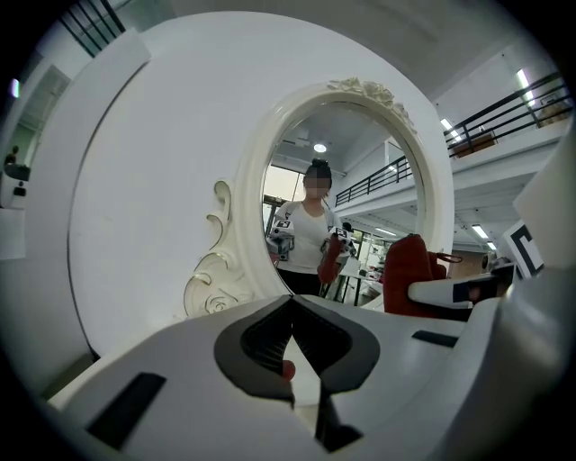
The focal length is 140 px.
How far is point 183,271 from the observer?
0.218 metres

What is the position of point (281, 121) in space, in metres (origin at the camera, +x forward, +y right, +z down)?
(0.228, -0.017, -0.214)

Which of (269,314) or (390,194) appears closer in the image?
(269,314)

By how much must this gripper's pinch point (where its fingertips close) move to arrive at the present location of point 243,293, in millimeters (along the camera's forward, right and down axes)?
(116, -92, 65)

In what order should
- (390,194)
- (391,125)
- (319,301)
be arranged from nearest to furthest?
(319,301), (391,125), (390,194)

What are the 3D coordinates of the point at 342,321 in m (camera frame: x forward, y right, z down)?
(0.064, 0.029, 0.051)

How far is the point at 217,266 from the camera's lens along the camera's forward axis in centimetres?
22.3

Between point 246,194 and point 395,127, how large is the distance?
46.7 cm

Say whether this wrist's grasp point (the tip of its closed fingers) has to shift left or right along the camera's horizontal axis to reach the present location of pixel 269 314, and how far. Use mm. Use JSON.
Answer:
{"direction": "left", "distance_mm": 21}

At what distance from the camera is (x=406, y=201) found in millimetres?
2316

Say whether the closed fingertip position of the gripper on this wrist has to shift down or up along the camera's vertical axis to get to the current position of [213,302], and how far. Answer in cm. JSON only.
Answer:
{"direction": "down", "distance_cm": 8.3}

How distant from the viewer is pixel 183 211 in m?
0.220

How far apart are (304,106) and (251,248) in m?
0.324

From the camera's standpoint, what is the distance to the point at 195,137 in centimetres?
22.5

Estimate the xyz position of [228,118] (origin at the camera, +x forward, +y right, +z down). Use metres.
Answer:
(0.230, -0.132, -0.239)

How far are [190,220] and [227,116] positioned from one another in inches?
9.21

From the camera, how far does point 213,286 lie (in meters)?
0.221

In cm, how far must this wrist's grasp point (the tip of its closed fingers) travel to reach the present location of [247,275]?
14.2

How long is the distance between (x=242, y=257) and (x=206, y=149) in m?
0.225

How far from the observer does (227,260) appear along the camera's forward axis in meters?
0.222

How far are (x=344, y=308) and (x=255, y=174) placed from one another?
8.98 inches

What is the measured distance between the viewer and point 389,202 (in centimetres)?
288.0

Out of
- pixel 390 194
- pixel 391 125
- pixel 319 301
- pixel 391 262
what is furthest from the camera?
pixel 390 194

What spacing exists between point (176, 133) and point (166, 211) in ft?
0.611

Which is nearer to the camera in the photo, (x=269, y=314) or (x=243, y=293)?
(x=269, y=314)

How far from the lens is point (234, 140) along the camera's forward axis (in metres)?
0.229

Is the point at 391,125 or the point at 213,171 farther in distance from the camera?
the point at 391,125
